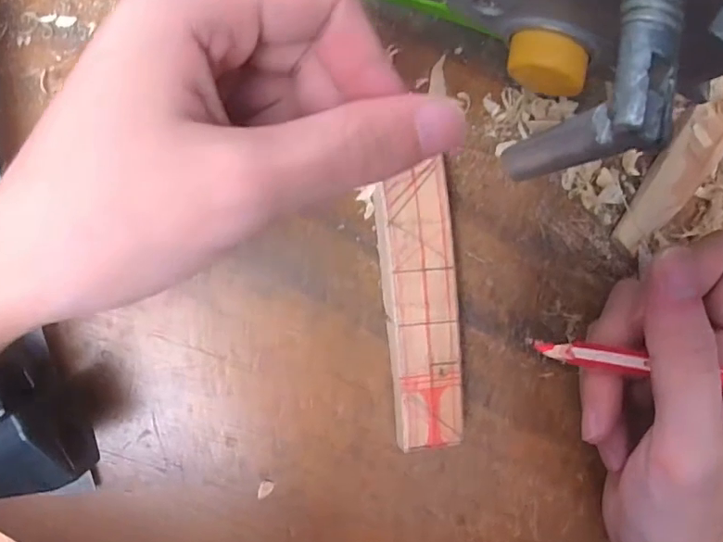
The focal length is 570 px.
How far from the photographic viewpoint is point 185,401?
0.638 feet

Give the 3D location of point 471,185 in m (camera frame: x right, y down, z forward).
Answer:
(0.040, -0.032, 0.206)

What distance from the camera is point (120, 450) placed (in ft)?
0.631

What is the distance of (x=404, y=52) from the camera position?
0.201m

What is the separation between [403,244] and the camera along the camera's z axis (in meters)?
0.191

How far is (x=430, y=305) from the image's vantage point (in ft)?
0.632

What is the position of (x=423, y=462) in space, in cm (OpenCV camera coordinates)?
(2.5, 7.2, 20.8)

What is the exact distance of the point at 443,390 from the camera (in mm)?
194

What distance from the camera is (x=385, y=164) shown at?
13.1 cm

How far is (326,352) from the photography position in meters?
0.201

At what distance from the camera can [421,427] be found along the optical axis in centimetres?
19.4
